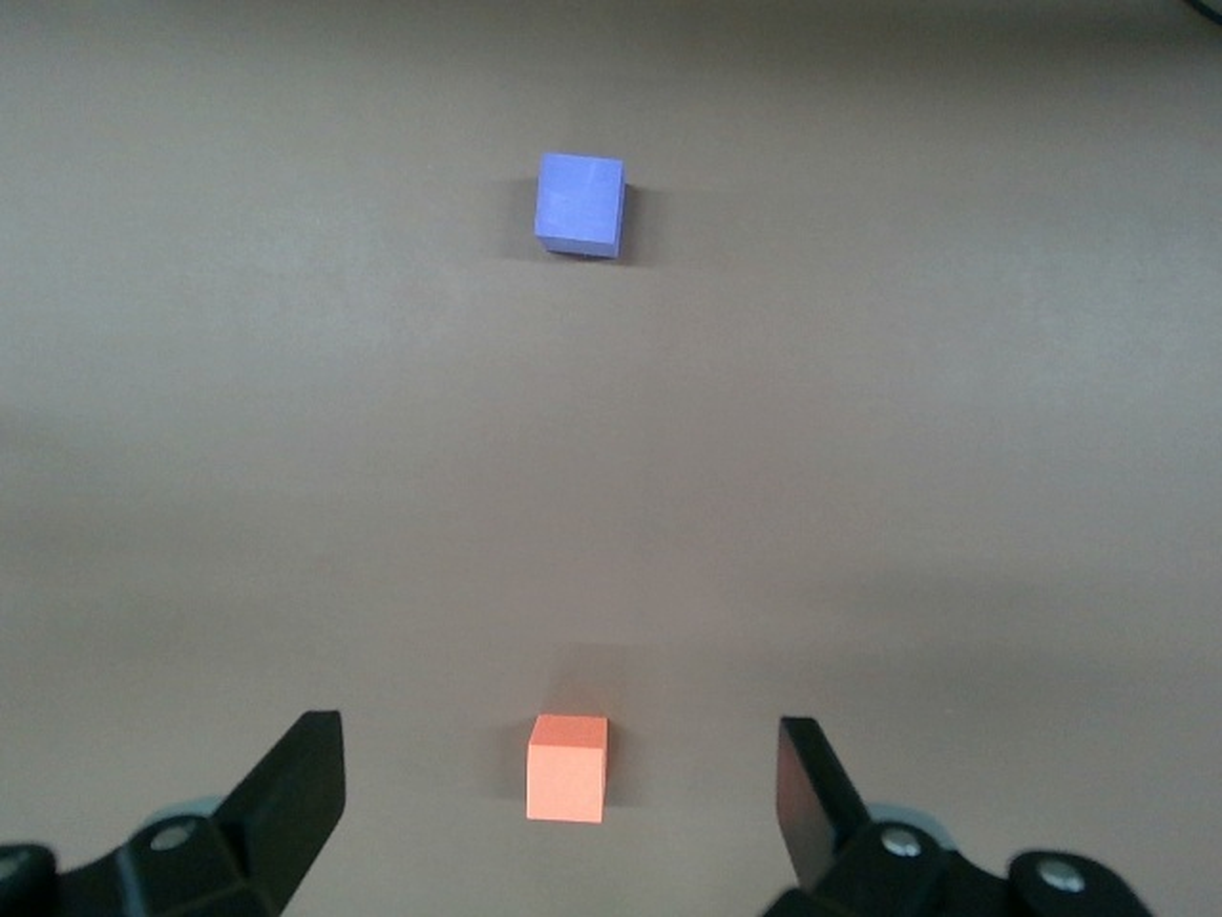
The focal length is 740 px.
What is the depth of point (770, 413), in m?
0.611
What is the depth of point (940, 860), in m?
0.101
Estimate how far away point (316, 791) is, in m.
0.137
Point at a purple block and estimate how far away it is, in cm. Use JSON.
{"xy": [579, 207], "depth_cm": 54.2}
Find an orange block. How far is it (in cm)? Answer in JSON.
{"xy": [568, 768], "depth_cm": 59.2}
